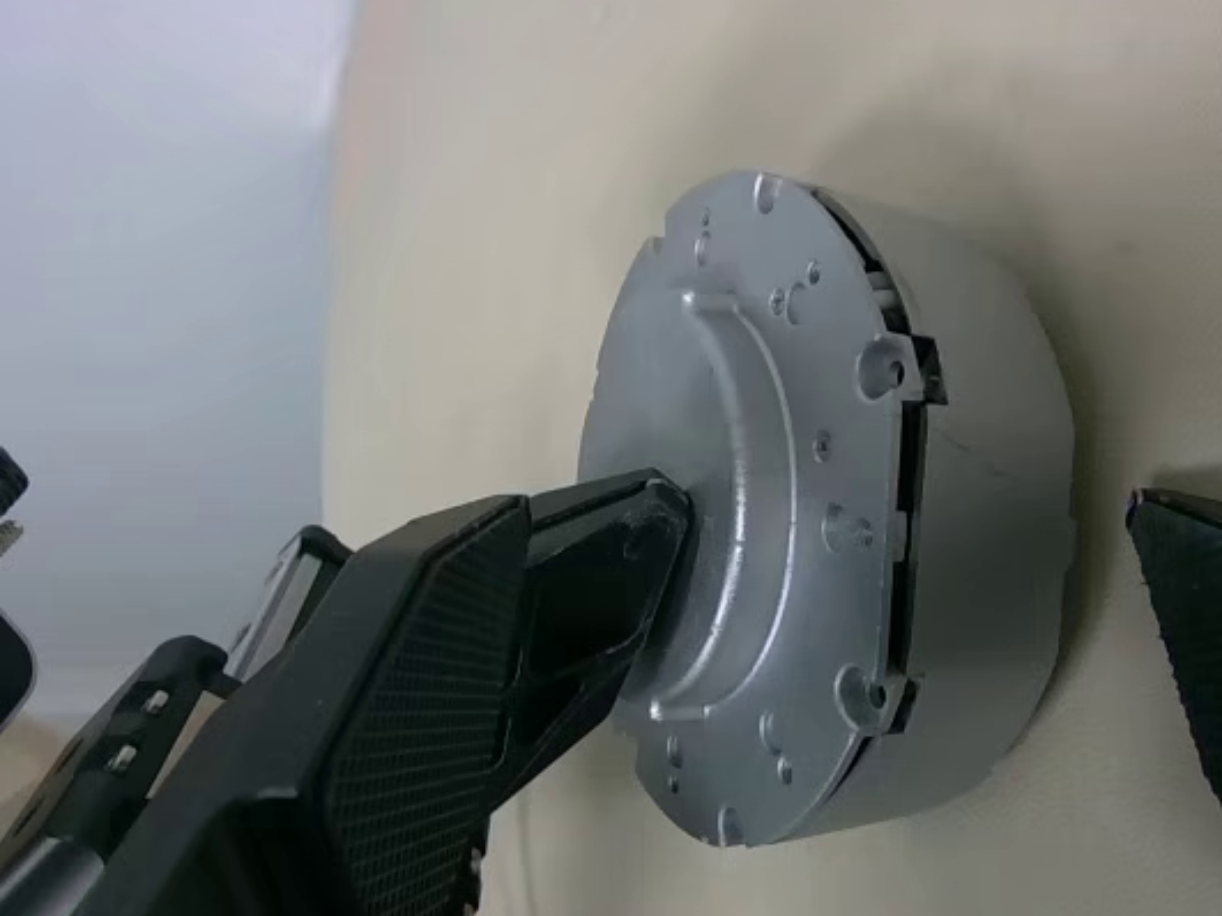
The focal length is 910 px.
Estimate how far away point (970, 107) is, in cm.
12.7
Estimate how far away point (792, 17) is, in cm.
16.4
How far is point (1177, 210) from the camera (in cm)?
9.9
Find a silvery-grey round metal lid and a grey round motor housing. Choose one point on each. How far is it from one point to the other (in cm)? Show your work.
Silvery-grey round metal lid: at (760, 378), depth ≈ 11.2 cm
Grey round motor housing: at (820, 360), depth ≈ 9.5 cm
Difference in the image plane ≈ 0.6 cm
Depth difference = 11.2 − 9.5 = 1.7 cm
Total distance = √(difference in the image plane² + depth difference²) = √(0.6² + 1.7²) = 1.8 cm
